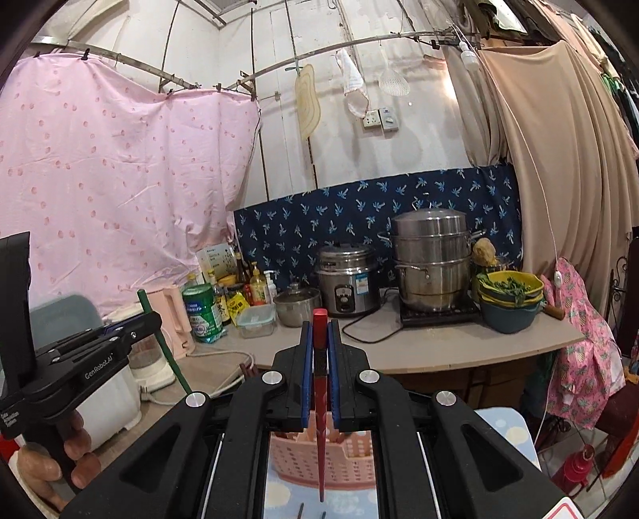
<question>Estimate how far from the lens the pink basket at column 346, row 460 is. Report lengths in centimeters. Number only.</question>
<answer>27.1</answer>
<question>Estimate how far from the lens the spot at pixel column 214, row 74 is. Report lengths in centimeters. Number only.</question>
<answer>110.4</answer>
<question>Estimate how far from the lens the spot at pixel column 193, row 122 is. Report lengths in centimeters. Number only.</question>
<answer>90.8</answer>
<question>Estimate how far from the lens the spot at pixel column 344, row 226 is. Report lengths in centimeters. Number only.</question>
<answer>113.5</answer>
